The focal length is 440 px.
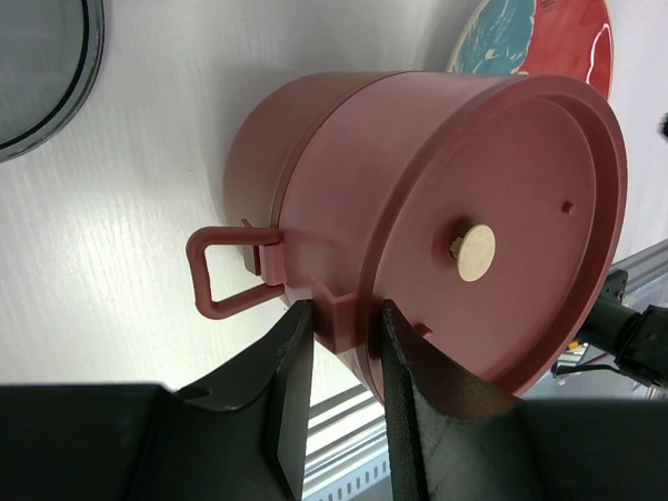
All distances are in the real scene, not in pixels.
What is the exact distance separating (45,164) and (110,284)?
0.073 metres

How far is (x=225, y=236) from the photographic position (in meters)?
0.164

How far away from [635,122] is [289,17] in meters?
0.441

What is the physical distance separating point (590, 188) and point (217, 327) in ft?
0.775

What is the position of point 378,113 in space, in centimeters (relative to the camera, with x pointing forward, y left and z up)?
(15.2, -1.6, 4.8)

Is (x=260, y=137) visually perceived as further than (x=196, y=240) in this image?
Yes

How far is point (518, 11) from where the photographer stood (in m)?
0.323

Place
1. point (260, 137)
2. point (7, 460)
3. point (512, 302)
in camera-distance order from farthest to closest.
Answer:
point (260, 137), point (512, 302), point (7, 460)

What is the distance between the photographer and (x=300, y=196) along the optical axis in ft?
0.528

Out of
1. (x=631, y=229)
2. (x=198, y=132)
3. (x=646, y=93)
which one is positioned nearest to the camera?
(x=198, y=132)

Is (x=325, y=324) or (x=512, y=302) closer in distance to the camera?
(x=325, y=324)

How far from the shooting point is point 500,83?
5.33 inches

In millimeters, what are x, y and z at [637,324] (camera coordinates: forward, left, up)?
(482, -345, -85)

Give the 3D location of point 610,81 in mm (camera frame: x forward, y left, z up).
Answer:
(393, -255, 156)

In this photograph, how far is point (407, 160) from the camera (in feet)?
0.417

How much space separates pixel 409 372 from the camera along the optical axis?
84 millimetres

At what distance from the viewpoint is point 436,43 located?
1.026 ft

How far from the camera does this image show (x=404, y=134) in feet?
0.442

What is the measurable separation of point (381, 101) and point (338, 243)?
57 mm

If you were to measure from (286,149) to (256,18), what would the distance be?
0.358ft

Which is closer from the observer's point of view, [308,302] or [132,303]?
[308,302]

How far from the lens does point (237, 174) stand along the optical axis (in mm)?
228

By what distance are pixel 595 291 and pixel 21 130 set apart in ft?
0.919
